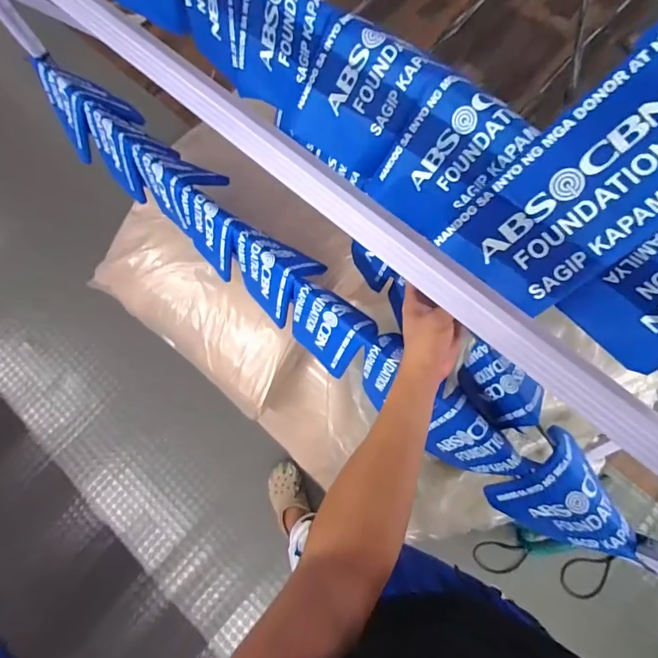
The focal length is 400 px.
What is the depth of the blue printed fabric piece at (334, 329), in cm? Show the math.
Opposite edges: (299, 282), (367, 344)
True span ≈ 17.5 cm
Apparent span = √((367 − 299)² + (344 − 282)²) = 92 px
Depth = focal length × true span / apparent span = 400 × 17.5 / 92 = 76.1 cm
